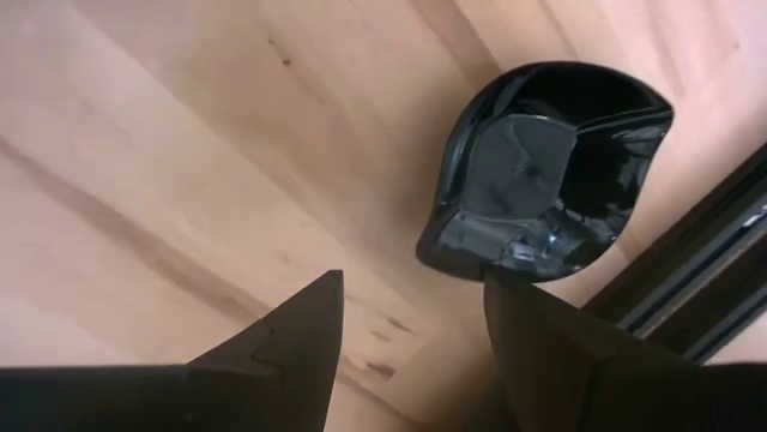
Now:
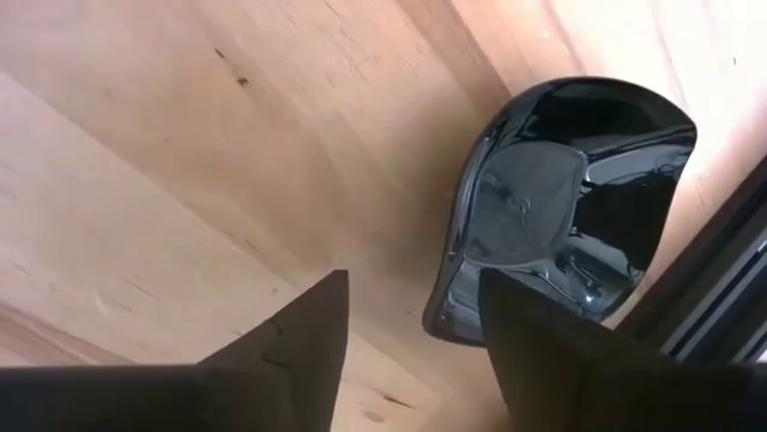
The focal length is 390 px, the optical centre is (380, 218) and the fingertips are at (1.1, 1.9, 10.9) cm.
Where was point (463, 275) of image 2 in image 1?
[456, 221]
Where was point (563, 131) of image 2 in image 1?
[551, 107]
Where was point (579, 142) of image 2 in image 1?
[566, 117]
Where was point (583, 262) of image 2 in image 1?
[566, 223]
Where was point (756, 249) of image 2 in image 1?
[742, 223]
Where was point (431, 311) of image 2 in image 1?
[421, 244]
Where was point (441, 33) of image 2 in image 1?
[445, 26]
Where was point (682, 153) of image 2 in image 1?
[659, 131]
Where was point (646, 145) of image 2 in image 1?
[627, 123]
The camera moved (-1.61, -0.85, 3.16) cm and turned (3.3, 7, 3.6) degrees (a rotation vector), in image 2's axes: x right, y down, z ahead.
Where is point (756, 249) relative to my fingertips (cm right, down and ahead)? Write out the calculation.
In image 1: (742, 223)
Lens distortion: small
Corrected for the turn = (742, 223) rotated by (-3.3, -7, -3.6) degrees = (663, 225)
Disparity in x = 663 - 756 = -93 px
Pixels from centre = 663 - 380 = 283 px
Depth = (focal length * move right - pixels from centre * move ahead) / disparity = (390 * (-1.61) - 283 * 3.16) / (-93) = (-627.9 - 894.28) / (-93) = -1522.18 / (-93) = 16.4 cm
Right of the camera ~ 16.0 cm
Down from the camera ~ 1.3 cm
Offset = (right, down, depth) - fingertips = (16.0, 1.3, 16.4) - (1.1, 1.9, 10.9) = (14.9, -0.6, 5.5) cm
Is that point where the fingertips would close? no
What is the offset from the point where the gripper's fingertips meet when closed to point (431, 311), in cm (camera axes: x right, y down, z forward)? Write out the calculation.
In image 1: (421, 244)
Lens distortion: small
Corrected for the turn = (421, 244) rotated by (-3.3, -7, -3.6) degrees = (376, 265)
Disparity in x = 376 - 431 = -55 px
Pixels from centre = 376 - 380 = -4 px
Depth = (focal length * move right - pixels from centre * move ahead) / disparity = (390 * (-1.61) - (-4) * 3.16) / (-55) = (-627.9 - (-12.64)) / (-55) = -615.26 / (-55) = 11.2 cm
Right of the camera = (x - centre x) * depth / focal length = (431 - 380) * 11.2 / 390 = 1.5 cm
Down from the camera = (y - centre y) * depth / focal length = (311 - 218) * 11.2 / 390 = 2.7 cm
Offset = (right, down, depth) - fingertips = (1.5, 2.7, 11.2) - (1.1, 1.9, 10.9) = (0.4, 0.8, 0.3) cm
Is that point where the fingertips would close? yes
